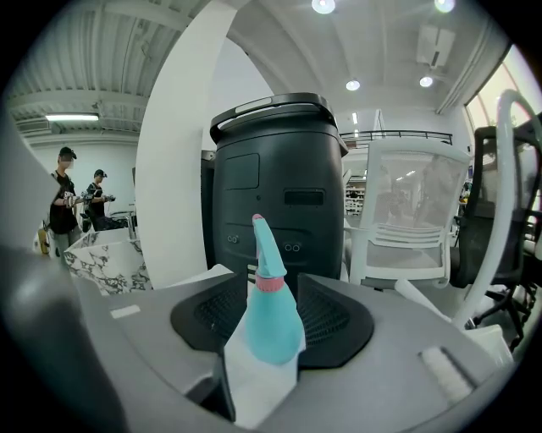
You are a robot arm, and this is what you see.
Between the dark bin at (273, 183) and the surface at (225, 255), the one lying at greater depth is the surface at (225, 255).
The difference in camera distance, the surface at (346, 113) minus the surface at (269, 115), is three thousand seven hundred twenty-eight millimetres.
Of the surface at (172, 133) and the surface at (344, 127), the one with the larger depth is the surface at (344, 127).
